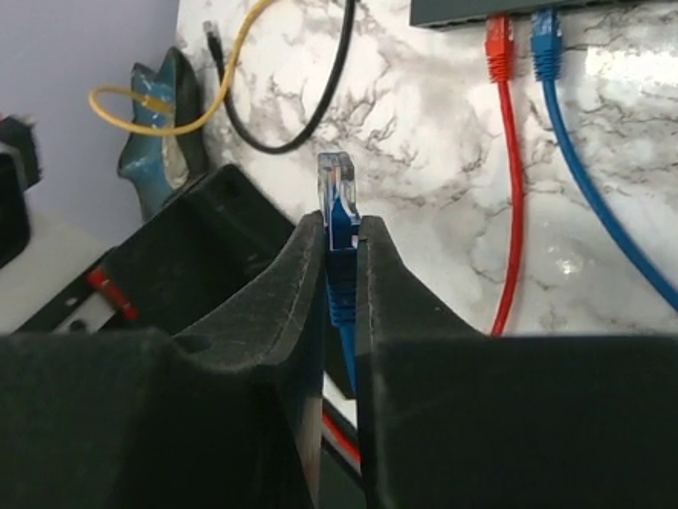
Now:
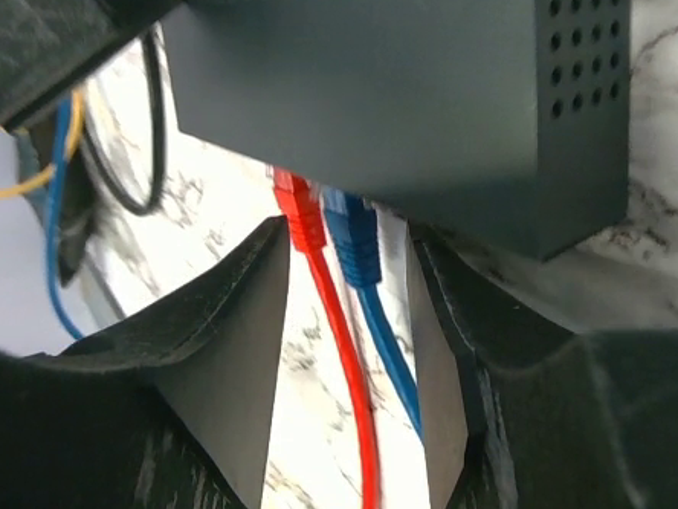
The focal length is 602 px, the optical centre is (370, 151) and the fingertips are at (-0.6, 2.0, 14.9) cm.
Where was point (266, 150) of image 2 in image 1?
[498, 2]
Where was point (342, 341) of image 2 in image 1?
[512, 146]
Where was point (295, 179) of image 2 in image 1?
[506, 25]
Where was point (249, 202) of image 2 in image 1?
[430, 90]
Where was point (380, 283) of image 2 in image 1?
[559, 79]
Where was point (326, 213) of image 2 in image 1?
[535, 36]
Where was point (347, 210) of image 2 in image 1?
[551, 28]
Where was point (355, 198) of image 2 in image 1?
[556, 19]
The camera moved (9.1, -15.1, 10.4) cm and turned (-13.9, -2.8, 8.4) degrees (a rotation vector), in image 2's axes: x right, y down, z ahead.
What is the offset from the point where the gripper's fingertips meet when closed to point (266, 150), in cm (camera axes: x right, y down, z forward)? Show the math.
In image 1: (498, 2)
Lens distortion: small
Corrected for the turn = (498, 2) rotated by (13.9, 2.8, -8.4) degrees = (506, -191)
Parallax in y = -191 - 150 = -341 px
Pixels from centre = -191 - 151 = -342 px
Depth = (focal length * move down - pixels from centre * move ahead) / parallax = (602 * (-15.1) - (-342) * 10.4) / (-341) = (-9090.2 - (-3556.8)) / (-341) = -5533.4 / (-341) = 16.2 cm
Right of the camera = (x - centre x) * depth / focal length = (266 - 370) * 16.2 / 602 = -2.8 cm
Down from the camera = (y - centre y) * depth / focal length = (150 - 151) * 16.2 / 602 = 0.0 cm
Offset = (right, down, depth) - fingertips = (-2.8, 0.0, 16.2) - (-0.6, 2.0, 14.9) = (-2.2, -2.0, 1.3) cm
Between the fingers? no
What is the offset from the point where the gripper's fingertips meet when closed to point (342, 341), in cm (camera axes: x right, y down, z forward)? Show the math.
In image 1: (512, 146)
Lens distortion: small
Corrected for the turn = (512, 146) rotated by (13.9, 2.8, -8.4) degrees = (536, -28)
Parallax in y = -28 - 341 = -369 px
Pixels from centre = -28 - 151 = -179 px
Depth = (focal length * move down - pixels from centre * move ahead) / parallax = (602 * (-15.1) - (-179) * 10.4) / (-369) = (-9090.2 - (-1861.6)) / (-369) = -7228.6 / (-369) = 19.6 cm
Right of the camera = (x - centre x) * depth / focal length = (342 - 370) * 19.6 / 602 = -0.9 cm
Down from the camera = (y - centre y) * depth / focal length = (341 - 151) * 19.6 / 602 = 6.2 cm
Offset = (right, down, depth) - fingertips = (-0.9, 6.2, 19.6) - (-0.6, 2.0, 14.9) = (-0.3, 4.2, 4.7) cm
Between the fingers? no
